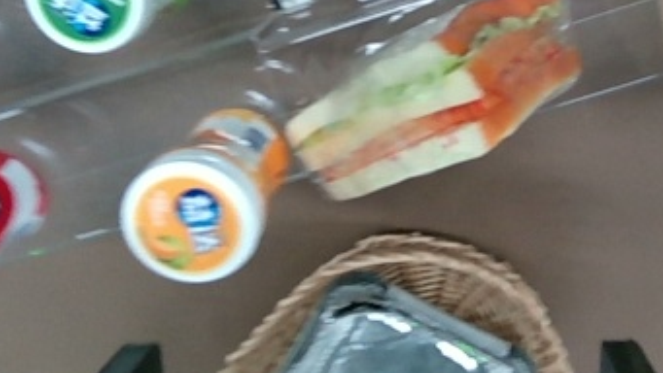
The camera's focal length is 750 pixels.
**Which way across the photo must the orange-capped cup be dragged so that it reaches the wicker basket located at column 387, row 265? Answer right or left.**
right

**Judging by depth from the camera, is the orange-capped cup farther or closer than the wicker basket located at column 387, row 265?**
closer

